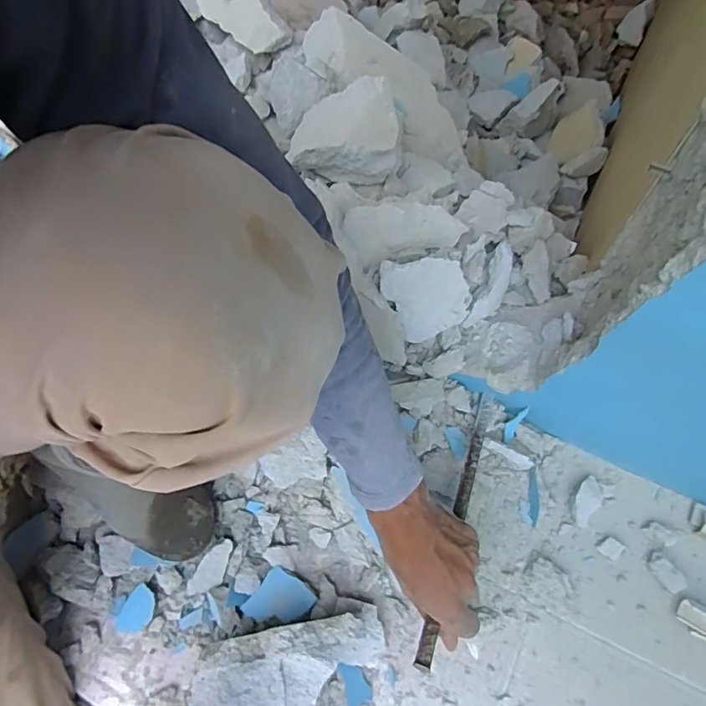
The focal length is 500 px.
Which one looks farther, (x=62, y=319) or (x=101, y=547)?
(x=101, y=547)

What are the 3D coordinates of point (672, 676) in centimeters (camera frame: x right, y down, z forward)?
(33.9, 34.4, 53.6)

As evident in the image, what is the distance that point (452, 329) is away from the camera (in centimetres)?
61.0

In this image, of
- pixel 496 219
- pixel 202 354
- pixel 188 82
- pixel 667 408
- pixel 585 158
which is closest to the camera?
pixel 202 354

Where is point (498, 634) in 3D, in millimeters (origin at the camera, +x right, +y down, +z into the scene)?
(161, 311, 557)

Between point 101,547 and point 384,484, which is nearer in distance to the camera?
point 384,484

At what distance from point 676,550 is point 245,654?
0.490 m

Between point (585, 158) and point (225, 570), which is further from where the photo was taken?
point (585, 158)

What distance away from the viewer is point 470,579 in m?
0.457

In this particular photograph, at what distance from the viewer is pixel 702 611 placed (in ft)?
1.780

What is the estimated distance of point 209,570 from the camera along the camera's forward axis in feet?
1.867

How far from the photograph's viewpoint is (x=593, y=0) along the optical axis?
77.94 inches

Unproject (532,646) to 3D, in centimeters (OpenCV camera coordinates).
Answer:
(19.6, 32.1, 55.2)

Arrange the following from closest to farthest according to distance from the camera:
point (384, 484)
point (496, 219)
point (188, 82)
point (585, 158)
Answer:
1. point (188, 82)
2. point (384, 484)
3. point (496, 219)
4. point (585, 158)

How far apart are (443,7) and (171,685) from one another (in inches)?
81.62

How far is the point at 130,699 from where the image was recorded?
544mm

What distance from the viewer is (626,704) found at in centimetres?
52.9

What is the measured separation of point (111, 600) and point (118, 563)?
0.144 feet

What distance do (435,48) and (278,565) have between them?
1322 millimetres

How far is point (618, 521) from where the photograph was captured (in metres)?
0.599

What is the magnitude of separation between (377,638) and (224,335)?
495 millimetres

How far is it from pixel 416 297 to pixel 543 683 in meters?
0.439

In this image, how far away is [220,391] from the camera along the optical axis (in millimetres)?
171
